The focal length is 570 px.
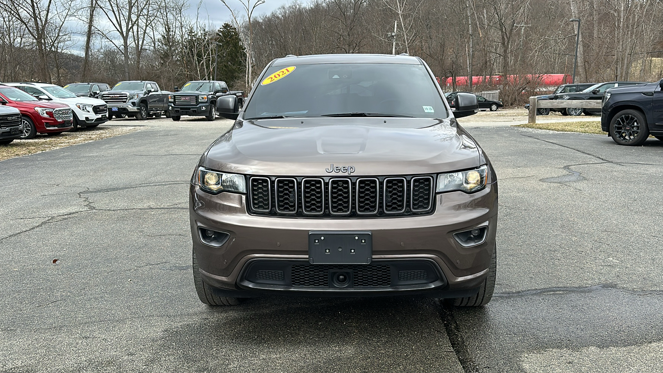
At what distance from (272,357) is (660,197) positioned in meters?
5.86

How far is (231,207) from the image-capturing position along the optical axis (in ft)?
9.83

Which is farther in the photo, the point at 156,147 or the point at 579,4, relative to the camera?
the point at 579,4

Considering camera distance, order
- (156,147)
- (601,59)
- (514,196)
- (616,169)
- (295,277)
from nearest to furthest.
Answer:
(295,277) → (514,196) → (616,169) → (156,147) → (601,59)

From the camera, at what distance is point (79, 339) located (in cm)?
326

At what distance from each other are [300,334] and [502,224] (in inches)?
124

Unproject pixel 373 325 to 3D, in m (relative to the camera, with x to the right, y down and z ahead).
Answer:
(0.25, 0.83, 3.36)

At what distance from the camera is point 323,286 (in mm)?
2925

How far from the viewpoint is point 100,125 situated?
79.1 feet

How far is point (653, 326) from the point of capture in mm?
3282

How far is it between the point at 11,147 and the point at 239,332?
13.9 m

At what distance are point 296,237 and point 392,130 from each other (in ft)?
3.54

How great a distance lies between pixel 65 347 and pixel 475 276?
2.29m

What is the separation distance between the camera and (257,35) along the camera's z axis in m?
70.5

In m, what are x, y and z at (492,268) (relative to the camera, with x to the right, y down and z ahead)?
(0.94, 0.48, 3.30)

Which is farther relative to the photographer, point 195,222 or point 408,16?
point 408,16

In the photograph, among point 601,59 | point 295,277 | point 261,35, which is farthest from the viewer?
point 261,35

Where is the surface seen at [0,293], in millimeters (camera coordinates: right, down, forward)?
(-2349, 757, 4054)

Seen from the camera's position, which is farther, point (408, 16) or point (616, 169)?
point (408, 16)

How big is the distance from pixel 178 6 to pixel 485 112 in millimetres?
38939

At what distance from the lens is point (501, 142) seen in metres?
14.0

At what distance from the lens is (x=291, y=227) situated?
2.83m

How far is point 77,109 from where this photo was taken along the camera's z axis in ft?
65.0
